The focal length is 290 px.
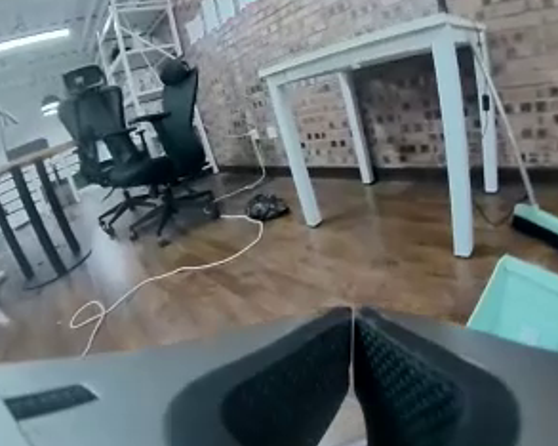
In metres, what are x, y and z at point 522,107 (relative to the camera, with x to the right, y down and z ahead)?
(0.989, -0.442, 0.834)

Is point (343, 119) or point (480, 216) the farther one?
point (343, 119)

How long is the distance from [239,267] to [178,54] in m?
2.38

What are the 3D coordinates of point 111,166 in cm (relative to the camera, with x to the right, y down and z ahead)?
(-125.2, -36.4, 205.3)

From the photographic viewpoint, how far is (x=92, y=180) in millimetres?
2063

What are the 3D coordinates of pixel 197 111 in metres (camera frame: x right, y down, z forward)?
(-0.879, -1.106, 2.845)

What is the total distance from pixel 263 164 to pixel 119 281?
1391 millimetres

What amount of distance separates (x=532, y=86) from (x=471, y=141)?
1.242ft

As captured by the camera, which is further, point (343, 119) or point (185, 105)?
point (185, 105)

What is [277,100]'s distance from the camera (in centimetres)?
111.3

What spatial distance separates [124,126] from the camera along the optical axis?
2.02 meters

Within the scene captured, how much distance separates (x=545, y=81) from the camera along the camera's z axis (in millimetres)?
710

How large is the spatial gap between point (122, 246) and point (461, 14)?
2.29 metres

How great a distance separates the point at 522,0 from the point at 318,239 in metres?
1.31

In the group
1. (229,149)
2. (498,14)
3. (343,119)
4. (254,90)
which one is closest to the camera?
(498,14)

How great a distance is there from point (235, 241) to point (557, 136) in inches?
61.56

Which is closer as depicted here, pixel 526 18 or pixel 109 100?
pixel 526 18

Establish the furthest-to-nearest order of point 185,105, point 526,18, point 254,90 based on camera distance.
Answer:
point 254,90, point 185,105, point 526,18

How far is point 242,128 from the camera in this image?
7.788ft

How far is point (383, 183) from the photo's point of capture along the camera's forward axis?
154.2cm

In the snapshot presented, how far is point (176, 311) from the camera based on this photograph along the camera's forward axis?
1.11 metres

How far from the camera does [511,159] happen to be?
97.7 cm

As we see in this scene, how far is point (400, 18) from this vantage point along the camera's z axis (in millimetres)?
1019
